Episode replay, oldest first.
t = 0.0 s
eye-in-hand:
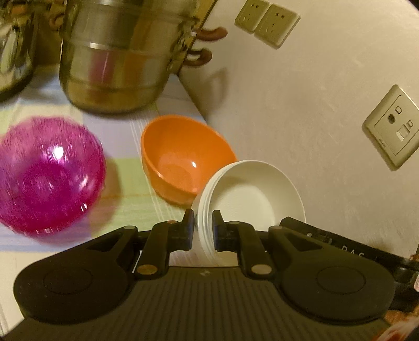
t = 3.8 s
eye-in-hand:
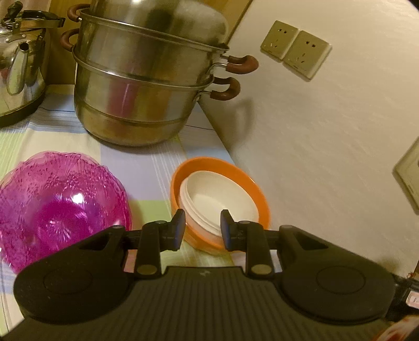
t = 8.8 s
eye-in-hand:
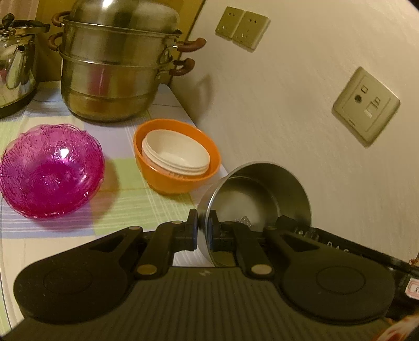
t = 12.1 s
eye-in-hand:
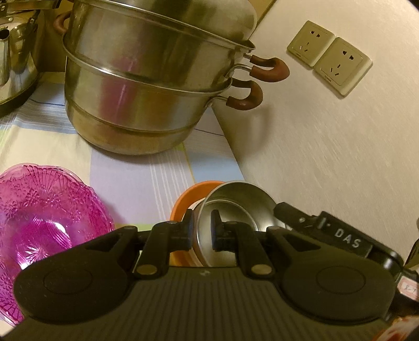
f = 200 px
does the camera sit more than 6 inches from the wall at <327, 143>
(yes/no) Yes.
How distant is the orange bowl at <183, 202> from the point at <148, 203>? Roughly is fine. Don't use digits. Three inches.
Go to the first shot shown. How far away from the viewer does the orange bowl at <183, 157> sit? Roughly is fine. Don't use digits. Fourteen inches.
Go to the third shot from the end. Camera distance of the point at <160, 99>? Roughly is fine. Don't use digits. Eleven inches.
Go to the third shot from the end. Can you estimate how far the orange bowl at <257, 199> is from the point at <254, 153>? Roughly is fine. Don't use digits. Six inches.
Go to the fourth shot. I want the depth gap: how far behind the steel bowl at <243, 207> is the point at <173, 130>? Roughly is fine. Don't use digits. Three inches.
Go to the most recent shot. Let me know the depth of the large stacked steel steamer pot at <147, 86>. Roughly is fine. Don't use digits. Eight inches.
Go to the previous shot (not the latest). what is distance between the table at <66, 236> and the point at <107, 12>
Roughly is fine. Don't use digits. Fifteen inches.
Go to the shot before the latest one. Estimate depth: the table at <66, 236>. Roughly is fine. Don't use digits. Eight inches.
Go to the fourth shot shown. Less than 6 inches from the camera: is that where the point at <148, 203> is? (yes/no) No.
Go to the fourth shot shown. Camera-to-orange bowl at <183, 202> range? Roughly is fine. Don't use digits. Eight inches.
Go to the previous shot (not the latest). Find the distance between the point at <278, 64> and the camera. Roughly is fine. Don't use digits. Thirteen inches.
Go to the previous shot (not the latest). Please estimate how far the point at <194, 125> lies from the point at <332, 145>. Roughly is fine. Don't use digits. Fifteen inches.
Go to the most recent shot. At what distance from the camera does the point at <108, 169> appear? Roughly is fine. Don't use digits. Eleven inches.
